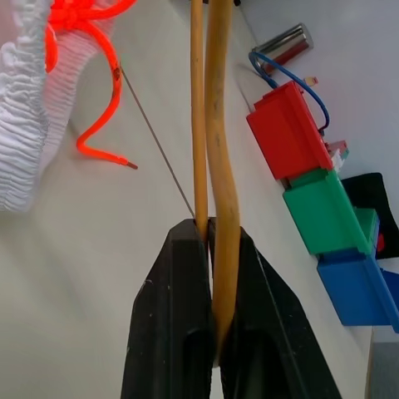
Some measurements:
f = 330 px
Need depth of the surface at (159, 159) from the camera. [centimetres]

27.0

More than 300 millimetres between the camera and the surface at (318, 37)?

yes

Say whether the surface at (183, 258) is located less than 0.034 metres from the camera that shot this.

no

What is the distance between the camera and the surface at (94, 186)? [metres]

0.204

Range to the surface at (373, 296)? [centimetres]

46.5

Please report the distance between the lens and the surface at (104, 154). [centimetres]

21.4

